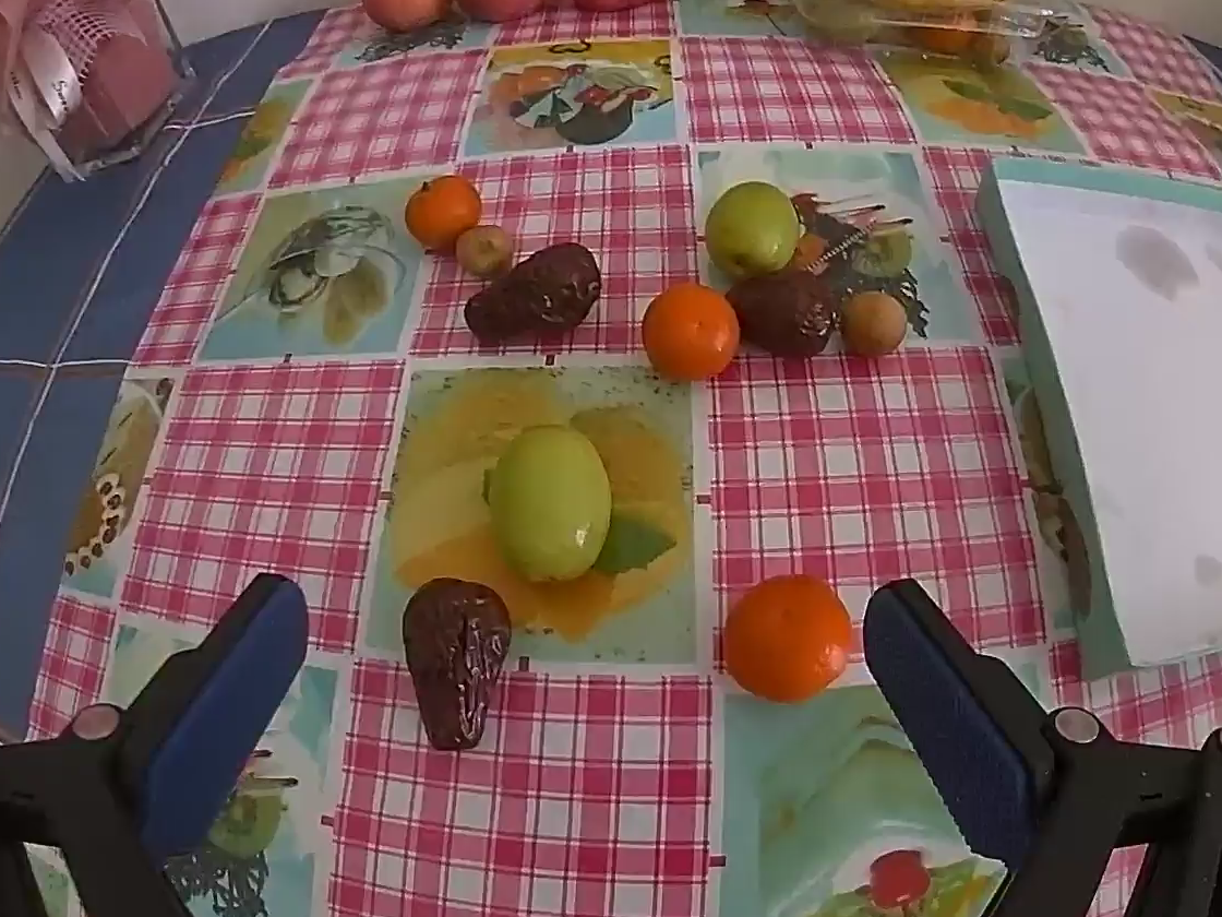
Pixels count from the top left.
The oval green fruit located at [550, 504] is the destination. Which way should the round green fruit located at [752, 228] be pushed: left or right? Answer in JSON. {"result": "left"}
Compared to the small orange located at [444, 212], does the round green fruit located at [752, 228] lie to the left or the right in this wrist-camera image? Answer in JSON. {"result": "right"}
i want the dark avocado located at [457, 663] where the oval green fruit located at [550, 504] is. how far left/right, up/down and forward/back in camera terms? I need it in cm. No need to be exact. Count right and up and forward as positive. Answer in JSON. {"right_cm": 3, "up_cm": 5, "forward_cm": 2}
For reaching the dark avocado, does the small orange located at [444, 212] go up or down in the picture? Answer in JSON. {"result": "down"}
